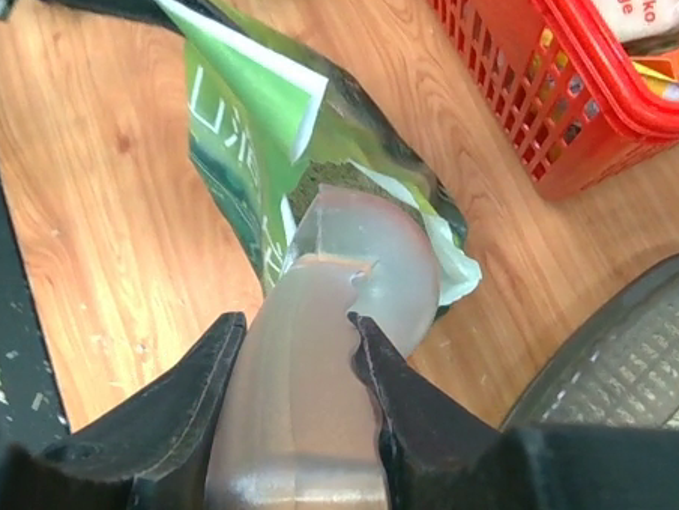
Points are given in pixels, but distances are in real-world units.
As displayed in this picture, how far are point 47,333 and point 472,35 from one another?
40.6 cm

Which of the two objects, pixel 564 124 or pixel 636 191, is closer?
pixel 564 124

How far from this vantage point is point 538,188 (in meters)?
0.498

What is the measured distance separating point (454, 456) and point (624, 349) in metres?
0.384

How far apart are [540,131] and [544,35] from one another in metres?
0.090

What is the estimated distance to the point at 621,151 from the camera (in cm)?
34.9

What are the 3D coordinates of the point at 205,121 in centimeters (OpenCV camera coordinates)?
(-7.7, -7.6, 36.1)

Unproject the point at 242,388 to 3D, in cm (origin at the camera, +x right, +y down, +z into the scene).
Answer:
(-1.6, 2.2, 10.6)

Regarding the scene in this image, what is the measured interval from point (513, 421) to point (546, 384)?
3.2 cm

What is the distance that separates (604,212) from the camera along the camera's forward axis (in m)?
0.510

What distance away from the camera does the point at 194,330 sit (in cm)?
51.1

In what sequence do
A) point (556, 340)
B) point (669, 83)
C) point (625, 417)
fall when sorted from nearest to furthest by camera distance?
point (669, 83), point (625, 417), point (556, 340)

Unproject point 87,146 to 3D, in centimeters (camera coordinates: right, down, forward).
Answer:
(-22.2, -9.5, 55.2)

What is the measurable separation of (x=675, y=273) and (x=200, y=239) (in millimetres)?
345

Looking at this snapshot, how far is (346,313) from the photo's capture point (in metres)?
0.140

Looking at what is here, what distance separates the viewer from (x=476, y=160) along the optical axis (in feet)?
1.727

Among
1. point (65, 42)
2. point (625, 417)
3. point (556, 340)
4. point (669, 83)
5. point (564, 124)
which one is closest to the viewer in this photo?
point (669, 83)

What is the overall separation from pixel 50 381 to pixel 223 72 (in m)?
0.372

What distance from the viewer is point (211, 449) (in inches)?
3.64

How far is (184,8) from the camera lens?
228mm

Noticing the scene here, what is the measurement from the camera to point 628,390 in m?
0.411

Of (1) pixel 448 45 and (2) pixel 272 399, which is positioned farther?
(1) pixel 448 45

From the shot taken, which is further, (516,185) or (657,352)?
(516,185)
